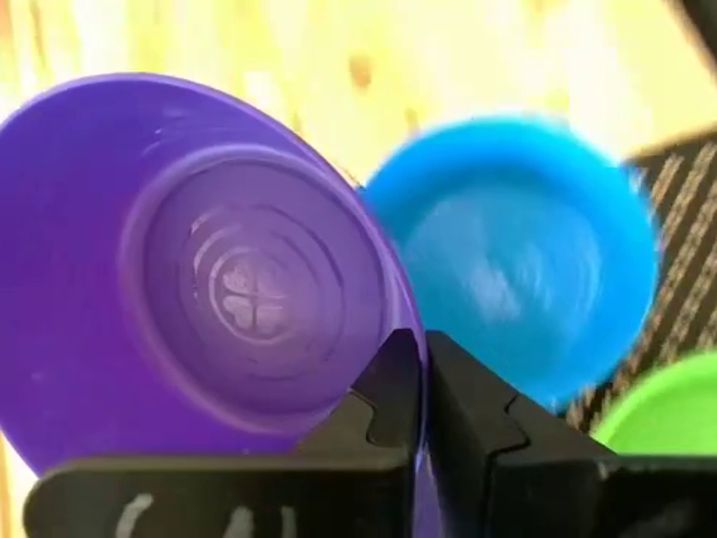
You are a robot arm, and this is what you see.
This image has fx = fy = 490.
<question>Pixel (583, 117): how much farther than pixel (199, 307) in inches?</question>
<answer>Around 9.5 inches</answer>
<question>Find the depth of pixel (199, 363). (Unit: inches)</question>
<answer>Around 5.8 inches</answer>
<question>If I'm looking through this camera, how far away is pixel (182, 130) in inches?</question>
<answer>Around 4.8 inches</answer>
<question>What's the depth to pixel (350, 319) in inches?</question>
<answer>Around 5.3 inches</answer>
